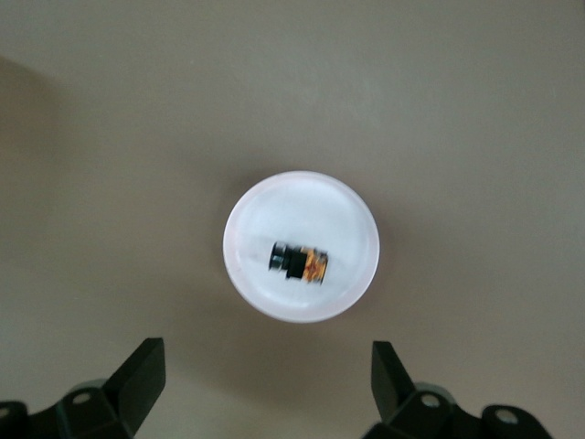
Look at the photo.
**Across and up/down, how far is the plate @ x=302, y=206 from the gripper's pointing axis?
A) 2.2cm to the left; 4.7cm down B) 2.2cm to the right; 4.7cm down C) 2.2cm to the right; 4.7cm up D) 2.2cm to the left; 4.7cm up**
C)

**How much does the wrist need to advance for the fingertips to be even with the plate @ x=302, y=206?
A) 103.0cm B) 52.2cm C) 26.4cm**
C)

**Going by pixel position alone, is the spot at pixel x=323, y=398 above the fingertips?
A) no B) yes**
A)

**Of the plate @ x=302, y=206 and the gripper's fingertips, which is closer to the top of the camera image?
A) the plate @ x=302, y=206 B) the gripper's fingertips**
A)

